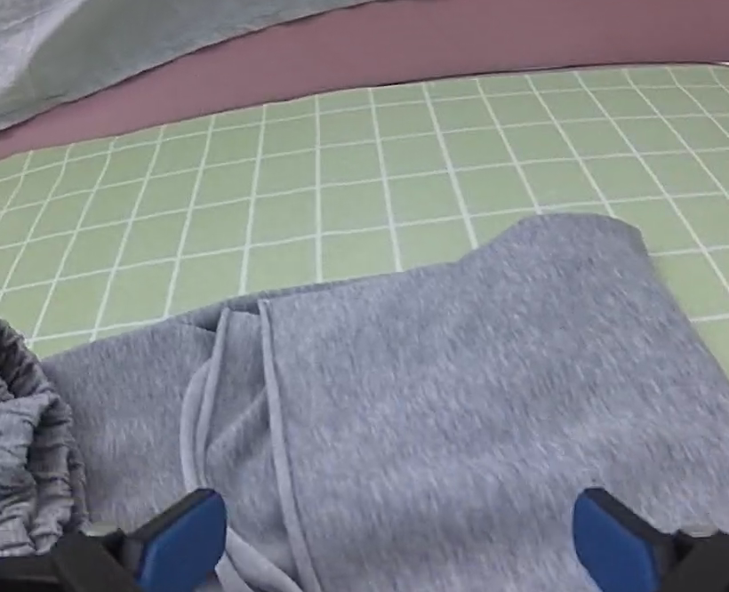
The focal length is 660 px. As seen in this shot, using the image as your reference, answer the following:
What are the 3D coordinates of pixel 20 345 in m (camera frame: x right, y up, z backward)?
(-0.142, -0.018, -0.246)

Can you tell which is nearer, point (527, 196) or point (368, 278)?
point (368, 278)

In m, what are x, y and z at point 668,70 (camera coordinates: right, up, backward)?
(0.231, 0.177, -0.451)

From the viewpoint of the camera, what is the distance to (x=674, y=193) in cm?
33.5

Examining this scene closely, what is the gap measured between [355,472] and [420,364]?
2.01 inches

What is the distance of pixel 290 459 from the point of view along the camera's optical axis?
0.696 ft

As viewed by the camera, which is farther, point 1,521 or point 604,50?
point 604,50

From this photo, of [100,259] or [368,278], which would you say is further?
[100,259]

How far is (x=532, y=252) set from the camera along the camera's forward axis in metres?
0.262

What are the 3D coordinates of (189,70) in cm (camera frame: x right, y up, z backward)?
(-12.9, 16.6, -45.7)

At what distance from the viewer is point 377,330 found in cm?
25.4

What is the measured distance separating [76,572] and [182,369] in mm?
185

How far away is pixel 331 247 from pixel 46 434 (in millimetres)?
168

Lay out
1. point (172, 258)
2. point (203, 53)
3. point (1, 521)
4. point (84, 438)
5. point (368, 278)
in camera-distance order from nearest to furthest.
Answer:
point (1, 521), point (84, 438), point (368, 278), point (172, 258), point (203, 53)

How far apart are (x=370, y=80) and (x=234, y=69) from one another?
0.326 ft

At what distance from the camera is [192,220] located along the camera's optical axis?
367mm

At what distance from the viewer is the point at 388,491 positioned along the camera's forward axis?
0.201 meters

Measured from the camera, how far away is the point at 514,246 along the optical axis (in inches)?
10.58

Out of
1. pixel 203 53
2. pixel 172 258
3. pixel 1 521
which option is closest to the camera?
pixel 1 521

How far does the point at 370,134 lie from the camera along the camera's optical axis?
0.414m

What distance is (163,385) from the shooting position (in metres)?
0.255

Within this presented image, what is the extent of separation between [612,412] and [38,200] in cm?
38.7

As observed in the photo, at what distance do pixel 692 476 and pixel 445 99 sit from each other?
0.320 m
